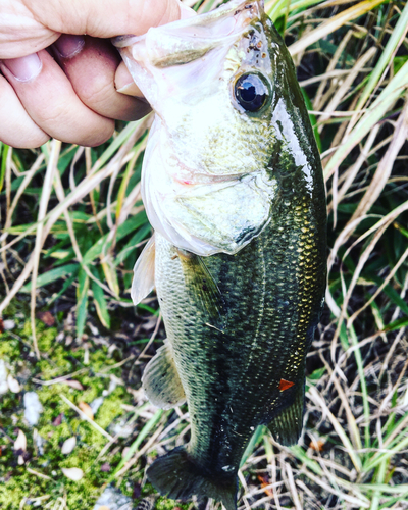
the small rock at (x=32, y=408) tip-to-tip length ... 0.02 metres.
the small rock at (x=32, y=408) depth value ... 0.35 metres.
